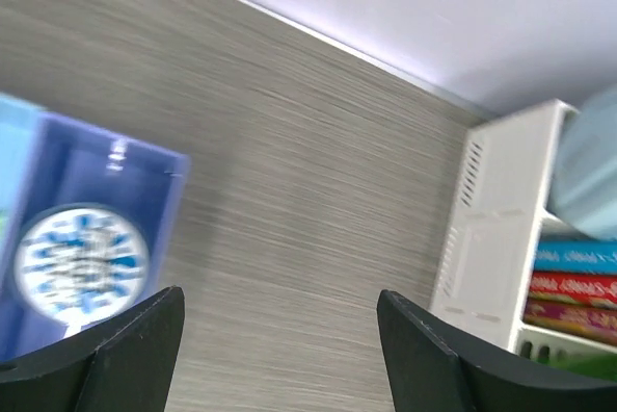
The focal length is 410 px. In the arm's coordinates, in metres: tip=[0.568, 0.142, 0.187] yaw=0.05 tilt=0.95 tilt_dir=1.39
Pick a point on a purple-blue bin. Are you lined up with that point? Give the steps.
Purple-blue bin: pixel (87, 249)
Spot straight below the gripper: (215, 281)
Error right in the picture: about -0.077 m
Error up in the picture: about 0.021 m
Picture right, in the arm's axes = (cos(yaw), sin(yaw)) = (cos(0.05), sin(0.05)) = (0.999, 0.050)
Picture up, in the arm's axes = (-sin(yaw), cos(yaw)) = (-0.050, 0.999)
Move = error right * picture right + error up * picture up = -0.077 * (0.999, 0.050) + 0.021 * (-0.050, 0.999) = (-0.078, 0.017) m
Goal = tip + move = (0.568, 0.142) + (-0.078, 0.017) = (0.490, 0.159) m
Distance to move = sqrt((-0.078)^2 + 0.017^2) = 0.080 m
Lined up (within 0.02 m)? 0.080 >= 0.02, so no
